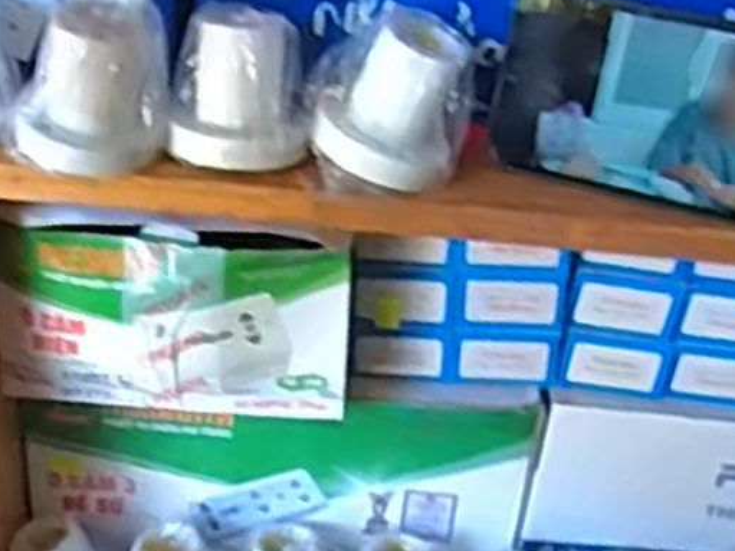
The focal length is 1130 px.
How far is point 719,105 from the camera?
1.474 feet

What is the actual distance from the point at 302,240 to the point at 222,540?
0.21 metres

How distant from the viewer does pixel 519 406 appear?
60.3cm

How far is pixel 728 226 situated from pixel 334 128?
0.540ft

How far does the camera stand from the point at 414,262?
0.56 meters

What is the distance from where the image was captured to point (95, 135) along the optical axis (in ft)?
1.43

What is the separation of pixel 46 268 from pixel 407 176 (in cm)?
17.9

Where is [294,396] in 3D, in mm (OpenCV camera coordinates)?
(-37, 60, 561)

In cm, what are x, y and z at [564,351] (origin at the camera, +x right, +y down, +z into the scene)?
(10.2, 4.0, 59.1)

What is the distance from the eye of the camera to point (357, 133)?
0.45 meters

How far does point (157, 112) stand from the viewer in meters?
0.45

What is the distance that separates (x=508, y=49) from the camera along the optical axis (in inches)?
18.73

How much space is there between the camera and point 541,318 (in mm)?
580

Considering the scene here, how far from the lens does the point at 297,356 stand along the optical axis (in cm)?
55.0

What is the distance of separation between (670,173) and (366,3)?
14.3 cm

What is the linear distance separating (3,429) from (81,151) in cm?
20.0

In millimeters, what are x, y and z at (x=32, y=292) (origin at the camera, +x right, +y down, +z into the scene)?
(-156, 8, 523)

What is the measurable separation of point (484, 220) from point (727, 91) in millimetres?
107

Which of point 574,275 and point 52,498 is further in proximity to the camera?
point 52,498
